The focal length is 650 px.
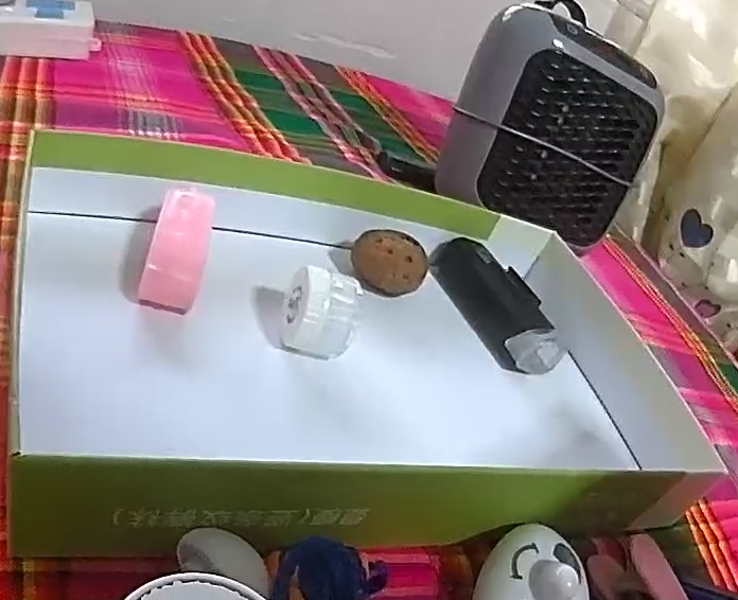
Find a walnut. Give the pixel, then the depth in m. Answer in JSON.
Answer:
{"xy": [391, 260], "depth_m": 0.250}

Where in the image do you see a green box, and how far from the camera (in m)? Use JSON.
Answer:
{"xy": [306, 507], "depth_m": 0.135}

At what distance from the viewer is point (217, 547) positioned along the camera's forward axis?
12.6 cm

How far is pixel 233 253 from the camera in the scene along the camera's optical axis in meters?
0.243

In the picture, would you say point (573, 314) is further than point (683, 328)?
No

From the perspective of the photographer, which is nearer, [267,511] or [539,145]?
[267,511]

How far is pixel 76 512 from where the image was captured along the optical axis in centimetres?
11.1

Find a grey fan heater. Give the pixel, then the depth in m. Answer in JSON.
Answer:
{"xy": [556, 120], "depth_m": 0.333}

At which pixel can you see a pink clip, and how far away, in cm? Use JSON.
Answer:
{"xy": [174, 249], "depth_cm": 19.3}

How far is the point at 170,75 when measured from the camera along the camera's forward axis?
400 millimetres

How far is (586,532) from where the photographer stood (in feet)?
0.658

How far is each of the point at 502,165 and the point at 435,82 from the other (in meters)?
0.388

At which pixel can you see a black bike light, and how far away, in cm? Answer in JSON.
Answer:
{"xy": [503, 305], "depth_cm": 26.8}

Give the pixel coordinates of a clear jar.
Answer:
[319, 311]

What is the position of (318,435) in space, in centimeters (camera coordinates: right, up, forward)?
(-1.4, -3.9, 18.6)

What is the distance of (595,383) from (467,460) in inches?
4.19

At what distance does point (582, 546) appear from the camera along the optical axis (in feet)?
0.653

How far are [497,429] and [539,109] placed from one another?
0.182 metres

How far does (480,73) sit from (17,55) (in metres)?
0.272

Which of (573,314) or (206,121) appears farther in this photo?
(206,121)

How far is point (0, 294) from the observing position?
0.586 ft

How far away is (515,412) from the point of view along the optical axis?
0.242 metres

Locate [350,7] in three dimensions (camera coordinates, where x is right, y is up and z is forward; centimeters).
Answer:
(-0.2, 29.2, 60.8)
